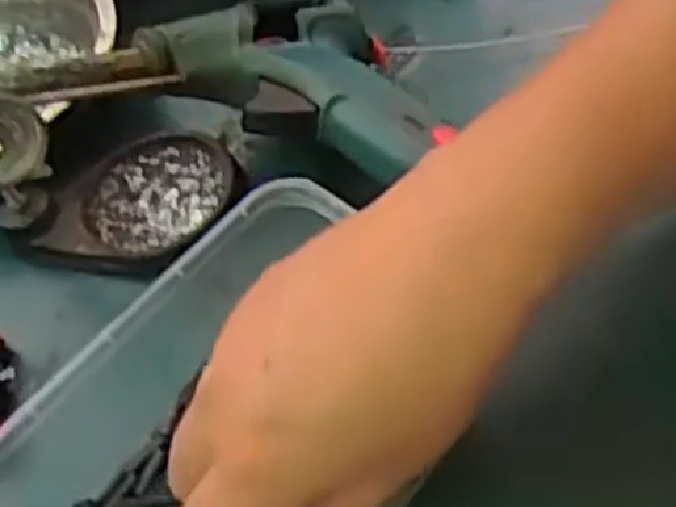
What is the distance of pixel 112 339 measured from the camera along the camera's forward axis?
1.122ft

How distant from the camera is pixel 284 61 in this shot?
39.1cm

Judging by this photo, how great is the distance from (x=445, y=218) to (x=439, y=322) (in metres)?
0.027

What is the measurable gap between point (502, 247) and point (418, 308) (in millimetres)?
27

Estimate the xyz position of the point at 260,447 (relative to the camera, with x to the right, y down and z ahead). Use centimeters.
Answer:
(-1.8, 4.8, 26.5)

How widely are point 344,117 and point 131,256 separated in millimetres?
105

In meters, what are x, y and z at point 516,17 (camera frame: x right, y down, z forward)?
(0.084, -0.112, 0.453)

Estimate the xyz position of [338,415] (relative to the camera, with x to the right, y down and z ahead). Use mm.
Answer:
(1, 40, 261)

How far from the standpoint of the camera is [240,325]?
285 mm

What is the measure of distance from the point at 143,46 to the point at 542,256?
0.673ft

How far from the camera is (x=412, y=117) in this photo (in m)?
0.363

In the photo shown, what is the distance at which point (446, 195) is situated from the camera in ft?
0.864

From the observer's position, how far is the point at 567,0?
44.7 cm

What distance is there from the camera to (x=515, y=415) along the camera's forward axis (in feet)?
1.088

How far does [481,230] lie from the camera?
259mm

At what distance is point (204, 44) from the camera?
0.394 metres
